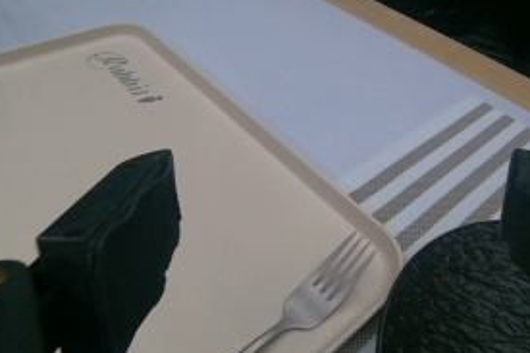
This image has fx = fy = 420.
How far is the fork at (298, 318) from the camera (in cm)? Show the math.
True size: about 2.0 cm
Edge pixels: (283, 303), (309, 329)
Size in pixels = sqrt((309 - 283)^2 + (329 - 303)^2) = 37 px
Depth = focal length * true size / size in pixels = 420 * 2.0 / 37 = 22.7 cm
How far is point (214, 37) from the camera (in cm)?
45.3
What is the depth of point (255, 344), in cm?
21.8
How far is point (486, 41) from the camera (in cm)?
170.7
